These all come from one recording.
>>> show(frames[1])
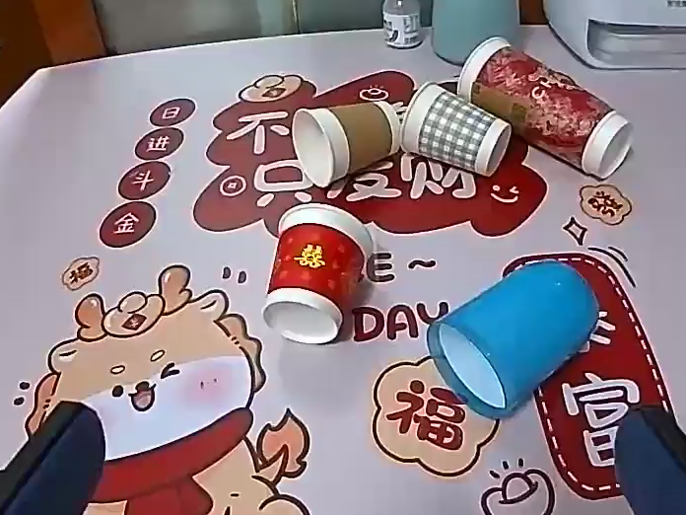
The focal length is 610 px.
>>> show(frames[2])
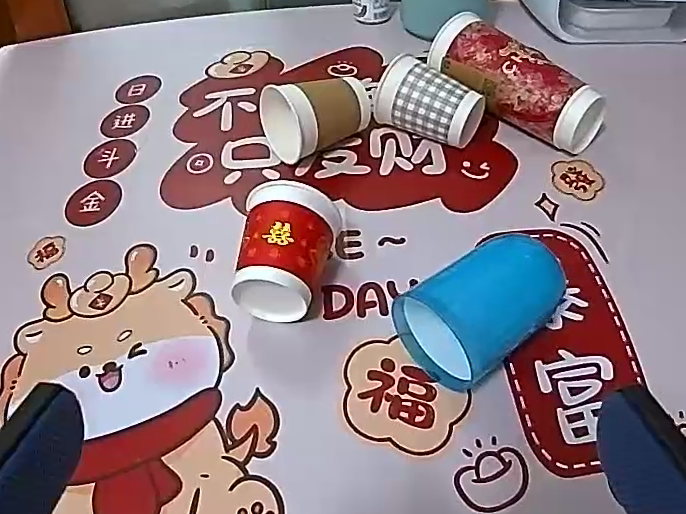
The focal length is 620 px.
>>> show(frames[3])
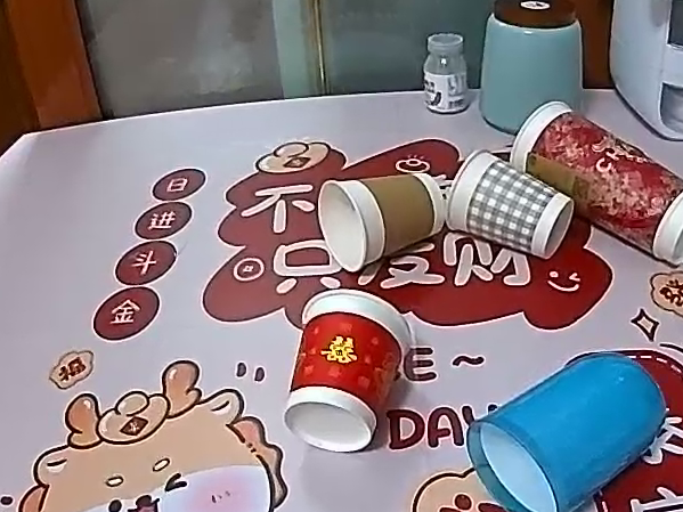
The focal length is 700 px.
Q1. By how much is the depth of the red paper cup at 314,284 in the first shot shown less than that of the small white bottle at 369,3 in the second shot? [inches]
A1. 14.6

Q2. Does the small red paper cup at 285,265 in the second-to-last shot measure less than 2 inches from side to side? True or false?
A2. false

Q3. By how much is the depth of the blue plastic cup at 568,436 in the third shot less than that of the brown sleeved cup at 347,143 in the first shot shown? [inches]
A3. 6.9

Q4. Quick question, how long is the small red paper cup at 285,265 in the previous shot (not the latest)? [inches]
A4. 3.9

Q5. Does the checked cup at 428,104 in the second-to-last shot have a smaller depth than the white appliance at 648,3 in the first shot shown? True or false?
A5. true

